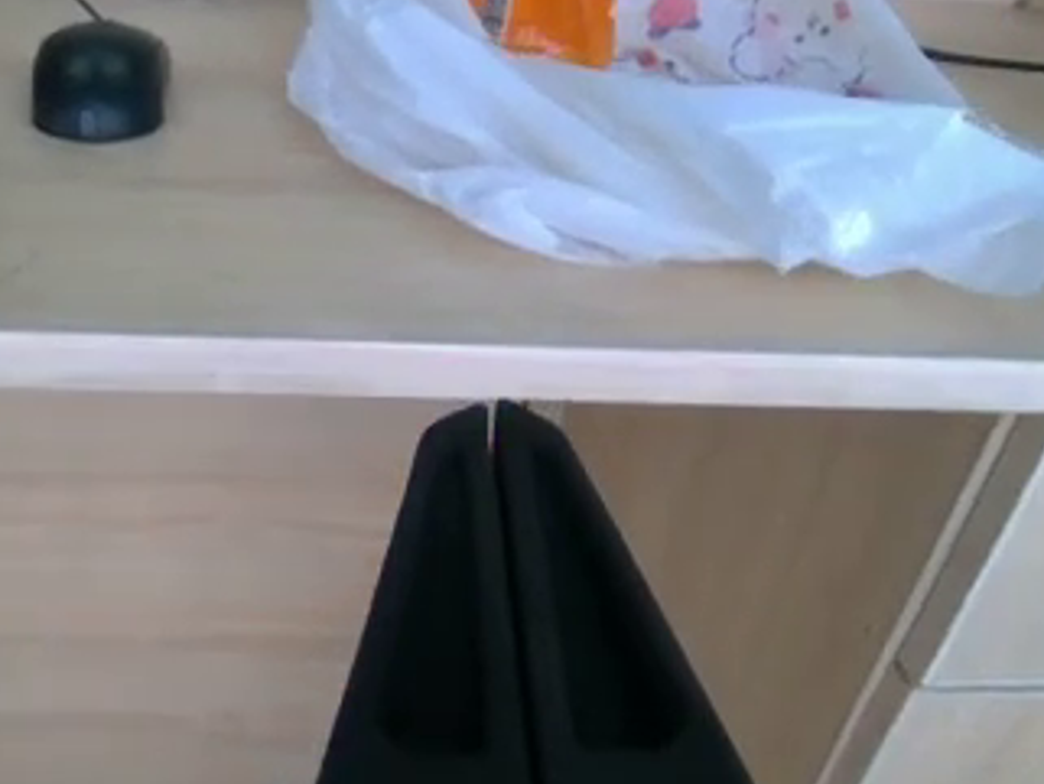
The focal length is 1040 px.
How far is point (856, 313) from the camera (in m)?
0.303
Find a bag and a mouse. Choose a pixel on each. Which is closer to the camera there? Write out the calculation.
Bag: pixel (775, 141), depth ≈ 26.8 cm
Mouse: pixel (102, 60), depth ≈ 40.6 cm
Comparison: 26.8 < 40.6
Closer to the camera: bag
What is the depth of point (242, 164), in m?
0.387
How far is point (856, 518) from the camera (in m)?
0.433
